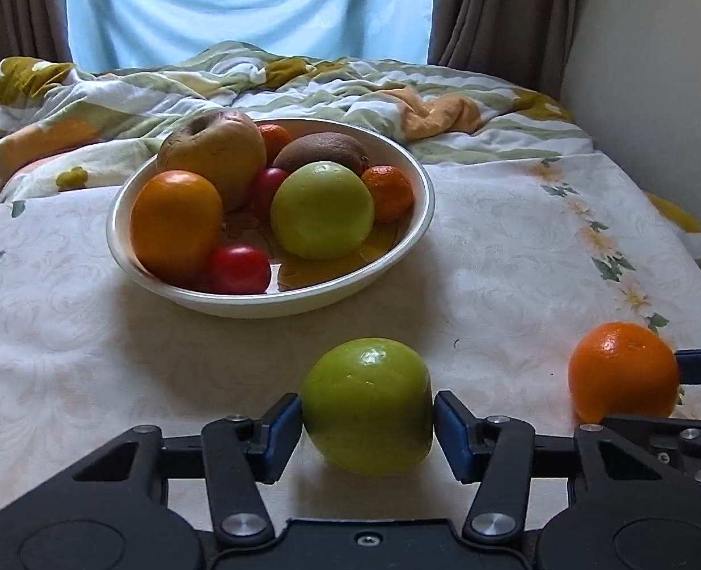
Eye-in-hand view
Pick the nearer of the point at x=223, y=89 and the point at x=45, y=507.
The point at x=45, y=507
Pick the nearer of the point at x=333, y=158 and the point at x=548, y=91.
The point at x=333, y=158
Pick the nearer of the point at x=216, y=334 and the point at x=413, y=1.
The point at x=216, y=334
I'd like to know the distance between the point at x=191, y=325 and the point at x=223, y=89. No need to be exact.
About 88 cm
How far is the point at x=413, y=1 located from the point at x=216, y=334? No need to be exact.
About 144 cm
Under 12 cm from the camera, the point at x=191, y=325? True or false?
False
